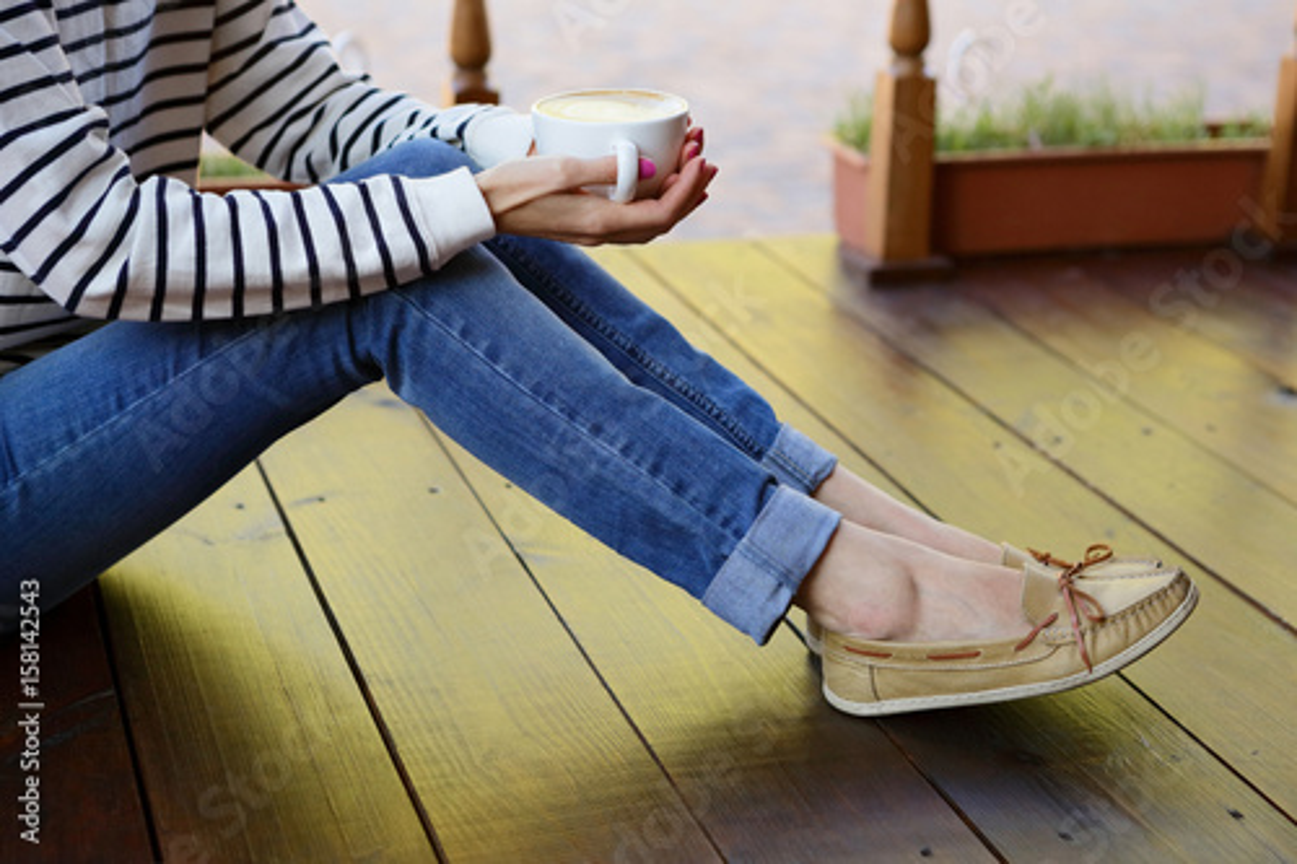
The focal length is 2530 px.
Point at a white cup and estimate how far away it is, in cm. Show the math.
Location: (616, 133)
Endpoints: (533, 118), (683, 144)
Size in the image = √((683 − 533)² + (144 − 118)²) = 152 px
Real size ≈ 10.5 cm
Distance from the camera = focal length × real size / size in the image = 2530 × 10.5 / 152 = 174.8 cm
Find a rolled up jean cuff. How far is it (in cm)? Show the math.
Location: (771, 564)
Endpoints: (730, 624), (813, 499)
Size in the image = √((813 − 730)² + (624 − 499)²) = 150 px
Real size ≈ 10.5 cm
Distance from the camera = focal length × real size / size in the image = 2530 × 10.5 / 150 = 177.1 cm
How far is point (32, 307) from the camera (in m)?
1.775
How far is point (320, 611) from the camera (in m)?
2.017
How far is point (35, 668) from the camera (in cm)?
191.2
